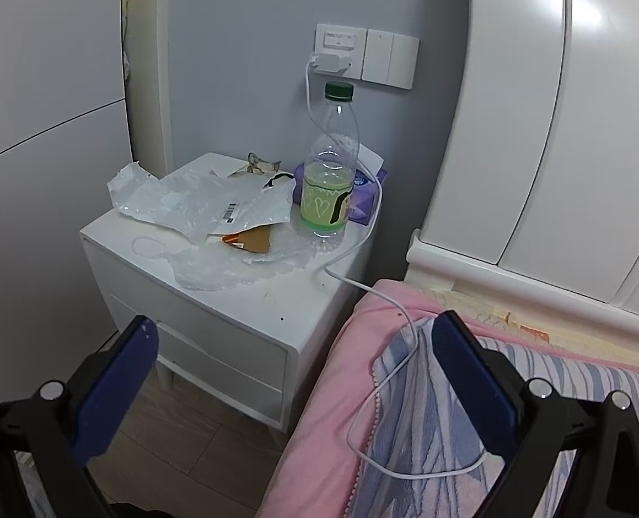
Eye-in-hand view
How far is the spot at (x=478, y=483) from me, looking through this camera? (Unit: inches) 9.0 in.
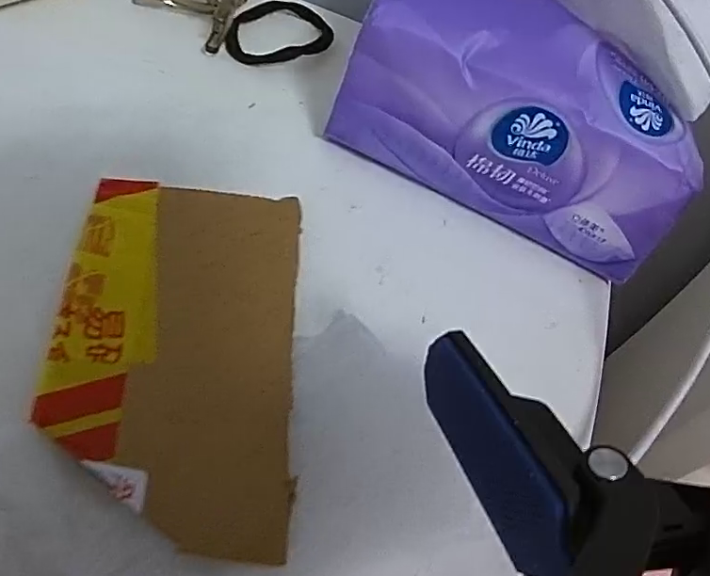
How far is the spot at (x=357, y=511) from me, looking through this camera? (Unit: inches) 5.6 in.
